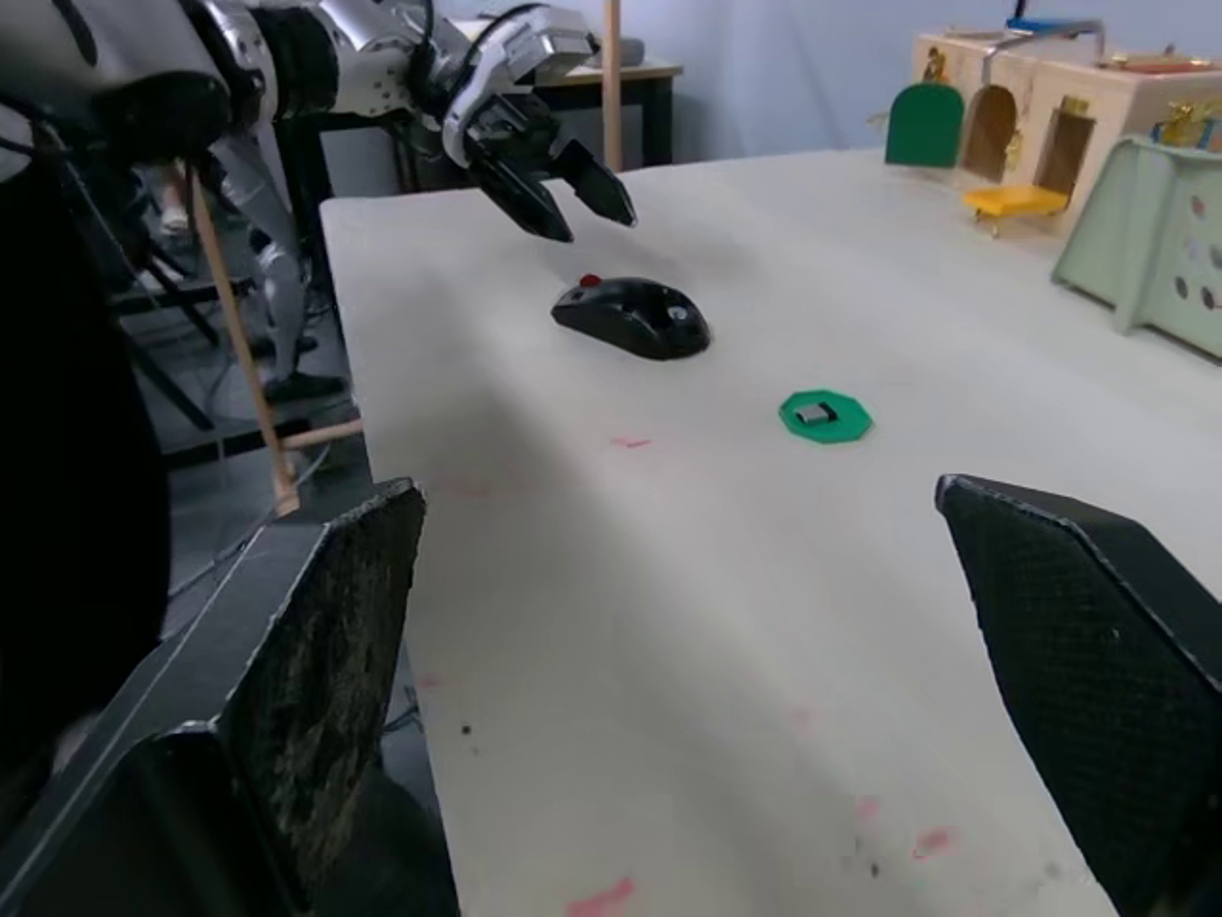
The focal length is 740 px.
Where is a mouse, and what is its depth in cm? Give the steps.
Pixel: (642, 316)
Endpoints: (572, 289), (709, 343)
Size in pixels = √((709 − 572)² + (343 − 289)²) = 147 px
Actual size ≈ 9.8 cm
Distance = focal length × actual size / size in pixels = 740 × 9.8 / 147 = 49.3 cm
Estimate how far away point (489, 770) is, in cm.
23.9
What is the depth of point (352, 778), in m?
0.075
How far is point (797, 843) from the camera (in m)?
0.218
